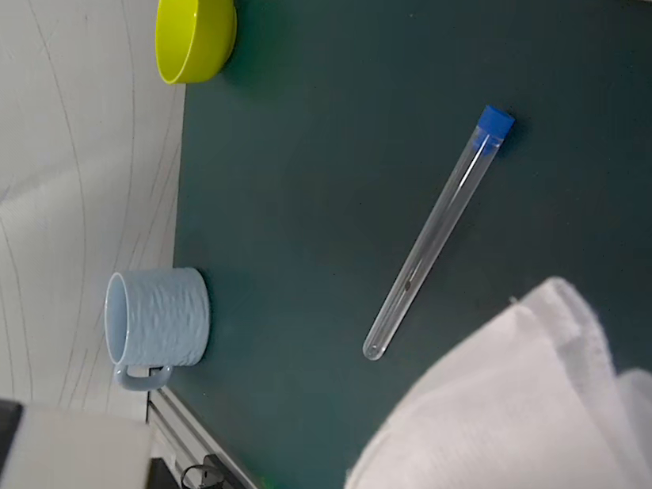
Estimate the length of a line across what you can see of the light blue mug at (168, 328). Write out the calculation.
Physical size ≈ 11.3 cm
Edges: (104, 333), (210, 326)
Size in the image = √((210 − 104)² + (333 − 326)²) = 106 px
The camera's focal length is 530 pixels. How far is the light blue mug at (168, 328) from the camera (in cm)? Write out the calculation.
Distance = focal length × physical size / size in the image = 530 × 11.3 / 106 = 56.5 cm
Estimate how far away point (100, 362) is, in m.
0.663
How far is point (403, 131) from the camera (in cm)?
33.4
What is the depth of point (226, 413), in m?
0.530
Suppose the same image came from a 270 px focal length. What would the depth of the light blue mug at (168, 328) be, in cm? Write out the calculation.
Distance = focal length × physical size / size in the image = 270 × 11.3 / 106 = 28.8 cm
